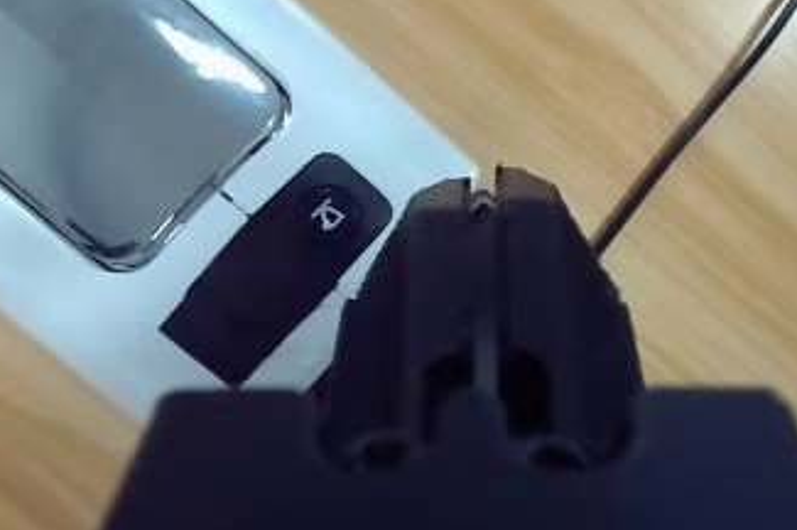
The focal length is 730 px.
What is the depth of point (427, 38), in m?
0.38
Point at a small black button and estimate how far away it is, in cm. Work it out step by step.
Location: (293, 251)
Edges: (197, 359), (359, 176)
Apparent size = √((359 - 197)² + (359 - 176)²) = 244 px
Physical size ≈ 4.9 cm
Distance = focal length × physical size / apparent size = 730 × 4.9 / 244 = 14.7 cm
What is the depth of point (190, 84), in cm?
14.7
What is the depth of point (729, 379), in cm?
39.8
